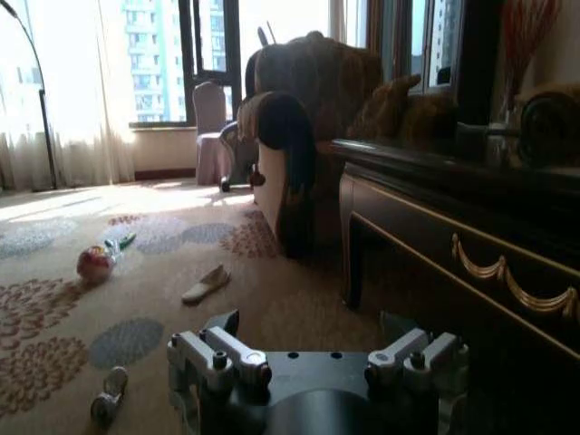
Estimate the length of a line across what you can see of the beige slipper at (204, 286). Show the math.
Actual size ~ 23.2 cm
Edges: (182, 301), (226, 272)
Apparent size = sqrt((226 - 182)**2 + (301 - 272)**2) = 53 px
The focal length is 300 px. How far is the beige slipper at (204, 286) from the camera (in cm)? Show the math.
Depth = focal length * actual size / apparent size = 300 * 23.2 / 53 = 131.3 cm
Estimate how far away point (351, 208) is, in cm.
111.4
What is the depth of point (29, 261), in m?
1.616
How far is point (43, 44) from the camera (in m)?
3.154
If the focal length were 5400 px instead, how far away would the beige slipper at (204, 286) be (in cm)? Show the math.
Depth = focal length * actual size / apparent size = 5400 * 23.2 / 53 = 2363.8 cm
